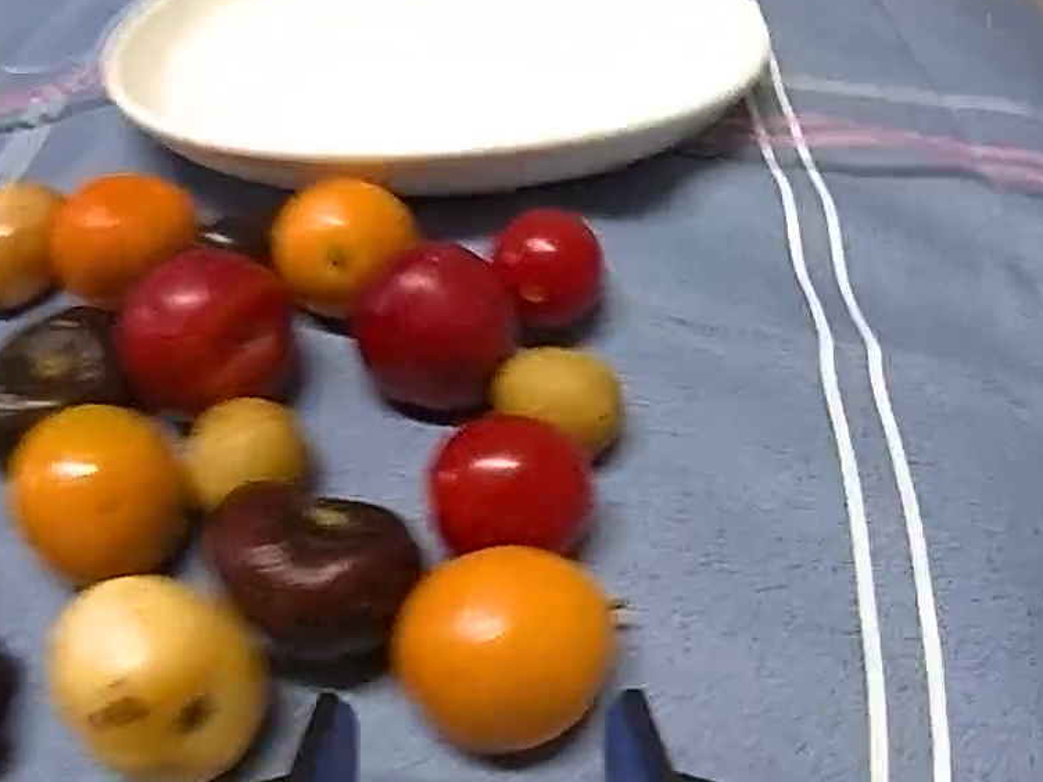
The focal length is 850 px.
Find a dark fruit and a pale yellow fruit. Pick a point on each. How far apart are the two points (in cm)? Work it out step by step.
Dark fruit: at (321, 574), depth ≈ 14.6 cm
Pale yellow fruit: at (243, 442), depth ≈ 17.2 cm
Offset in the image plane ≈ 3.3 cm
Depth offset = 17.2 − 14.6 = 2.6 cm
Distance = √(offset in the image plane² + depth offset²) = √(3.3² + 2.6²) = 4.2 cm
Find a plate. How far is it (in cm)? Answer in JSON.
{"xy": [427, 54], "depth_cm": 31.6}
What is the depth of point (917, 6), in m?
0.358
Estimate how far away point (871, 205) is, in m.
0.248
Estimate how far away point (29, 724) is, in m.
0.151
